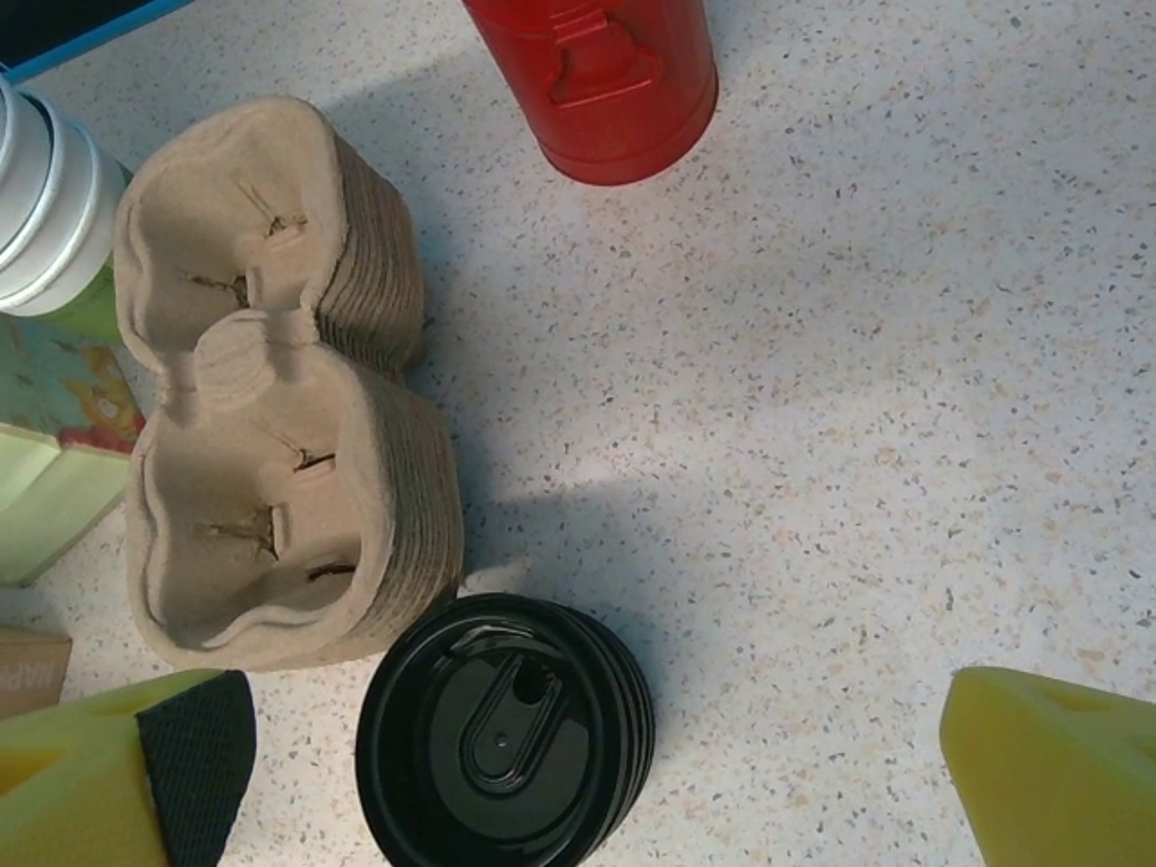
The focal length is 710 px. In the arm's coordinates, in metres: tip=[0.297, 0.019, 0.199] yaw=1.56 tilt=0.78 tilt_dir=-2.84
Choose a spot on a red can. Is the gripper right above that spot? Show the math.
Red can: pixel (611, 80)
Going straight down, the gripper lands at: (736, 663)
Offset right in the picture: about -0.024 m
Offset up in the picture: about 0.212 m
Picture right, in the arm's axes = (cos(yaw), sin(yaw)) = (cos(1.56), sin(1.56)) = (0.011, 1.000)
Picture up, in the arm's axes = (-sin(yaw), cos(yaw)) = (-1.000, 0.011)
Move = offset right * picture right + offset up * picture up = -0.024 * (0.011, 1.000) + 0.212 * (-1.000, 0.011) = (-0.212, -0.022) m
Goal = tip + move = (0.297, 0.019) + (-0.212, -0.022) = (0.085, -0.003) m
Distance to move = sqrt((-0.212)^2 + (-0.022)^2) = 0.213 m
Lined up (within 0.02 m)? 0.213 >= 0.02, so no
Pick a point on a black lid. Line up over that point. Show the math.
Black lid: pixel (508, 727)
Going straight down, the gripper lands at: (736, 663)
Offset right in the picture: about -0.075 m
Offset up in the picture: about -0.020 m
Picture right, in the arm's axes = (cos(yaw), sin(yaw)) = (cos(1.56), sin(1.56)) = (0.011, 1.000)
Picture up, in the arm's axes = (-sin(yaw), cos(yaw)) = (-1.000, 0.011)
Move = offset right * picture right + offset up * picture up = -0.075 * (0.011, 1.000) + (-0.020) * (-1.000, 0.011) = (0.019, -0.075) m
Goal = tip + move = (0.297, 0.019) + (0.019, -0.075) = (0.316, -0.056) m
Distance to move = sqrt(0.019^2 + (-0.075)^2) = 0.077 m
Lined up before moving (within 0.02 m)? 0.077 >= 0.02, so no
